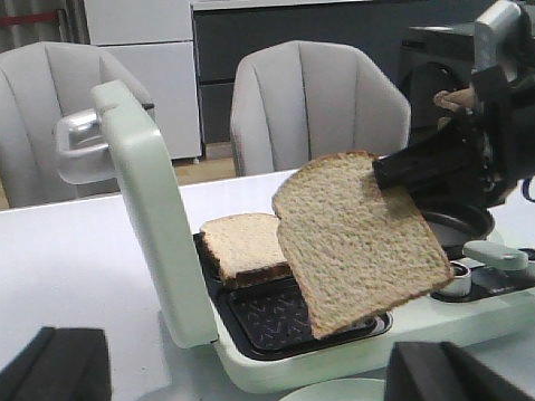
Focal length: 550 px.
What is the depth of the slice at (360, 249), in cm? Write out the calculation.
Physical size ≈ 13.1 cm
Endpoints: (321, 158), (386, 311)
Size in pixels = √((386 - 321)² + (311 - 158)²) = 166 px
Distance = focal length × physical size / size in pixels = 550 × 13.1 / 166 = 43.4 cm
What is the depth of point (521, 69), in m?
0.40
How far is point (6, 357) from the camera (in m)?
0.54
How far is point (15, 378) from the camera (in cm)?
9.0
